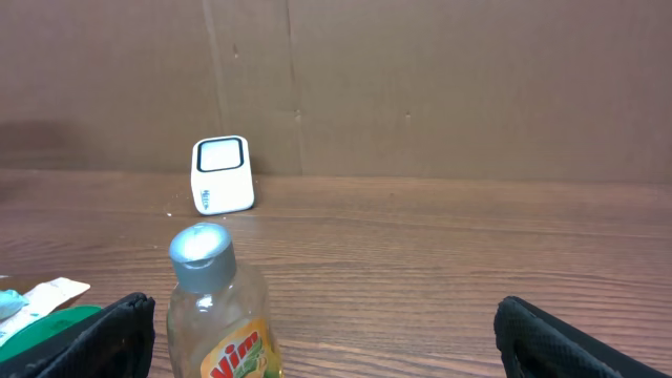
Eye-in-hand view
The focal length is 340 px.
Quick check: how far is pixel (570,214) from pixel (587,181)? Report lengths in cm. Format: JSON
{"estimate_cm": 13.3}
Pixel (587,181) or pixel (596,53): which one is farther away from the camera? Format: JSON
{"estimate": "pixel (587,181)"}
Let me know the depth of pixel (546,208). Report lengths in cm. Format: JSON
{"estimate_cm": 50.1}
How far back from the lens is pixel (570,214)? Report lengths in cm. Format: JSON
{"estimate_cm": 48.2}
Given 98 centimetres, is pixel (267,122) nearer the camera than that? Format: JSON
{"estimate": true}
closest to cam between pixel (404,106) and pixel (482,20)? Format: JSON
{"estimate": "pixel (482,20)"}
